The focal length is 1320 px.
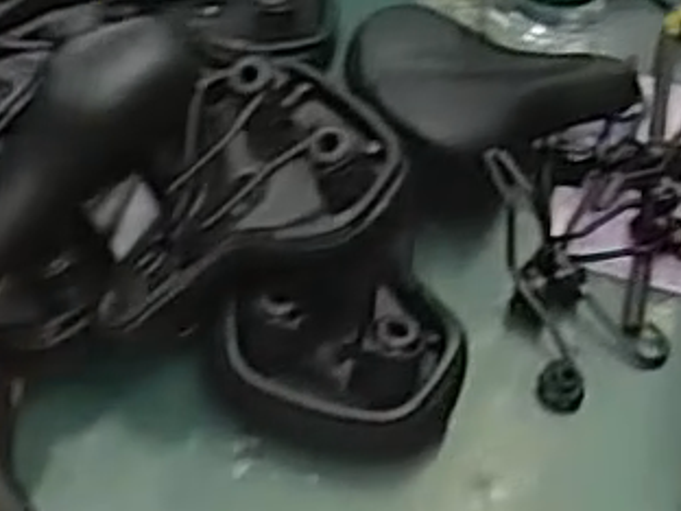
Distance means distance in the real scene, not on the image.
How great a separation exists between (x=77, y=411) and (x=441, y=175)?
1.179ft

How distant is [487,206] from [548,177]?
92 millimetres

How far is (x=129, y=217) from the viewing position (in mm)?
1103

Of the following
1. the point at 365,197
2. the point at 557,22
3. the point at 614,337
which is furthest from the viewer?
the point at 557,22

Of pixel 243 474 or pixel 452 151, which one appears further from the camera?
pixel 452 151

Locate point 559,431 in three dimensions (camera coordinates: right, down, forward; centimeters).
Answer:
(16.7, 13.4, 102.2)

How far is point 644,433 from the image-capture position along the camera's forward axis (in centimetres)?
101.0

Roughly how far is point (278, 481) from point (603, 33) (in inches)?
23.22

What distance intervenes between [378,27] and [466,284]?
0.23 meters

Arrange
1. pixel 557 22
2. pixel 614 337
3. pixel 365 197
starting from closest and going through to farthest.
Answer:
1. pixel 365 197
2. pixel 614 337
3. pixel 557 22

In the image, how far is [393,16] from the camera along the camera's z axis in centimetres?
114.7

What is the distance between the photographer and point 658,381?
3.429 feet

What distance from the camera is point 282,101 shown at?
992 millimetres

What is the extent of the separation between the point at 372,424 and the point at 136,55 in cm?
31.7

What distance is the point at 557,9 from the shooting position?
4.185 ft

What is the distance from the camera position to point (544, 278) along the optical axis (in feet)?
3.52

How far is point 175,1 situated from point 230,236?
0.38 metres

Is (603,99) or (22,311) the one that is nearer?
(22,311)

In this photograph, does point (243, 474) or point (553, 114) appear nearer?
point (243, 474)

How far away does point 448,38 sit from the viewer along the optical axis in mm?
1141

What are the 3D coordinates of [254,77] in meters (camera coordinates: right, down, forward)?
(-0.062, -0.129, 0.955)

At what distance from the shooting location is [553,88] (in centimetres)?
112.6

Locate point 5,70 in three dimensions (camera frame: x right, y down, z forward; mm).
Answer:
(-295, -163, 1151)
